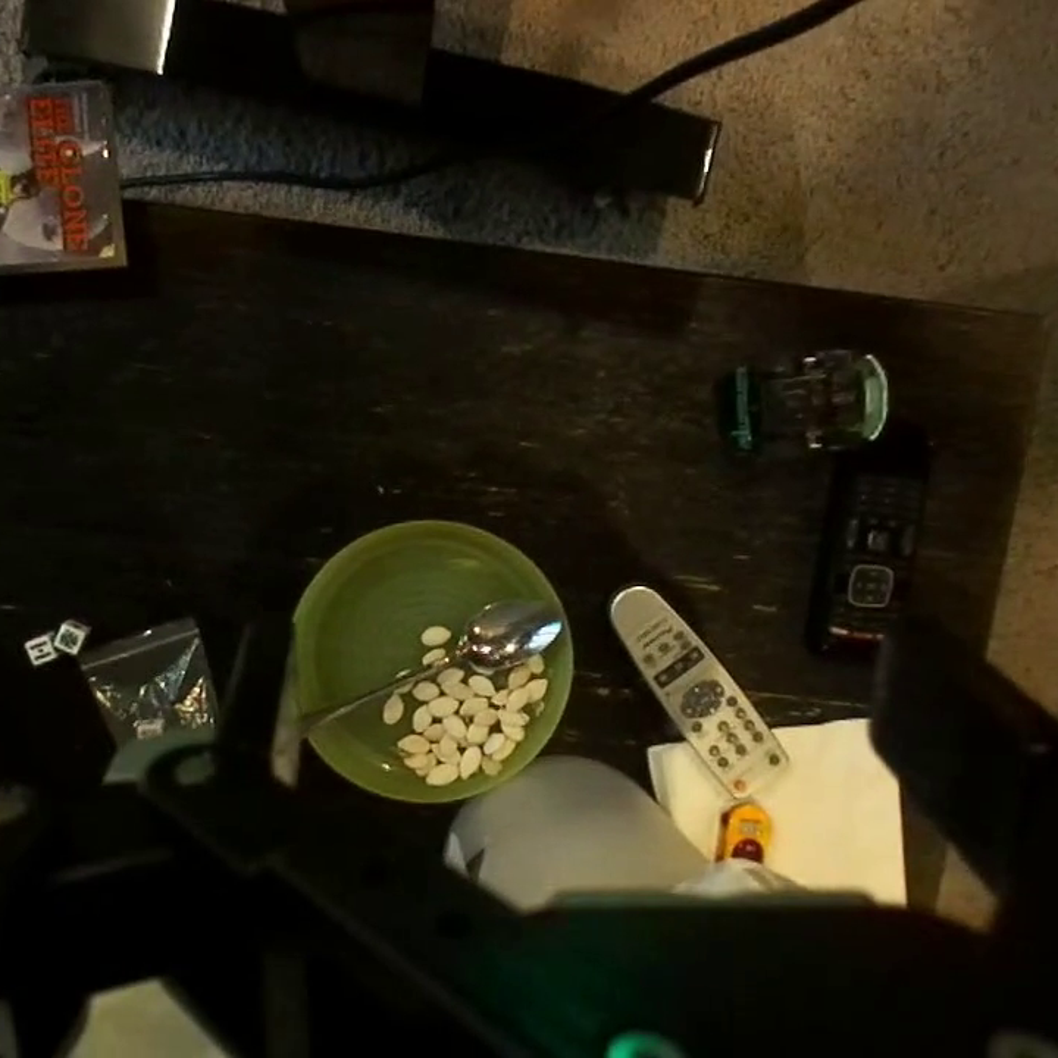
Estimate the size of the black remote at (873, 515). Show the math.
Physical size: about 15.0 cm
Edges: (851, 655), (889, 423)
Size in pixels = sqrt((889 - 851)^2 + (655 - 423)^2) = 235 px
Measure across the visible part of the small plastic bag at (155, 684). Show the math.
Physical size: about 7.6 cm
Edges: (98, 700), (208, 670)
Size in pixels = sqrt((208 - 98)^2 + (700 - 670)^2) = 114 px
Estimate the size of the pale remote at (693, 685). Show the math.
Physical size: about 16.1 cm
Edges: (625, 590), (764, 785)
Size in pixels = sqrt((764 - 625)^2 + (785 - 590)^2) = 239 px
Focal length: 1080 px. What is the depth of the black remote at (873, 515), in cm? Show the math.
Depth = focal length * physical size / size in pixels = 1080 * 15.0 / 235 = 68.9 cm
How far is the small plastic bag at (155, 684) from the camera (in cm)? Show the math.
Depth = focal length * physical size / size in pixels = 1080 * 7.6 / 114 = 72.0 cm
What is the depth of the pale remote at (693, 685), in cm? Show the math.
Depth = focal length * physical size / size in pixels = 1080 * 16.1 / 239 = 72.8 cm
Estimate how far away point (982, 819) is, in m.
0.13
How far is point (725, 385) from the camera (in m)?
0.69
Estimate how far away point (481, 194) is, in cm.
106.6
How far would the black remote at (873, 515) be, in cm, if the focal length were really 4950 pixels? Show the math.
Depth = focal length * physical size / size in pixels = 4950 * 15.0 / 235 = 316.0 cm
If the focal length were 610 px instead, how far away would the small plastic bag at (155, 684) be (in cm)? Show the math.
Depth = focal length * physical size / size in pixels = 610 * 7.6 / 114 = 40.7 cm
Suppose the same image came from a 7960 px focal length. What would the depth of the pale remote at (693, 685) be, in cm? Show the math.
Depth = focal length * physical size / size in pixels = 7960 * 16.1 / 239 = 536.2 cm
